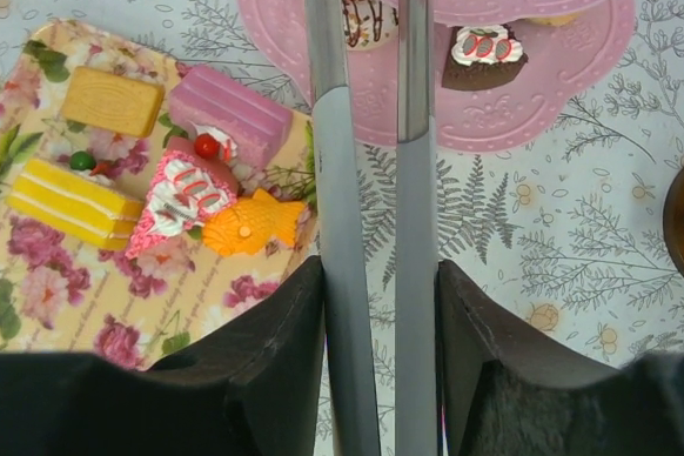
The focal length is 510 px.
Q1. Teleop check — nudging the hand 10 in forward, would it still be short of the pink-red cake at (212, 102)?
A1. nope

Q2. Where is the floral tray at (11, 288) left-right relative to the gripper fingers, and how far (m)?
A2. left: 0.23 m

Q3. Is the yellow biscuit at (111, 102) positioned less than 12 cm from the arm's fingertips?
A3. nope

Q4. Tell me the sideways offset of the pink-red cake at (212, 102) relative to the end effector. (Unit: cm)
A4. left: 10 cm

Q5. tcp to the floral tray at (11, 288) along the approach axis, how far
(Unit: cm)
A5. roughly 8 cm

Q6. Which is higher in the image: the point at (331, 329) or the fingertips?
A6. the fingertips

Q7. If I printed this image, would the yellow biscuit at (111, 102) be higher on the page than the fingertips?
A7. yep

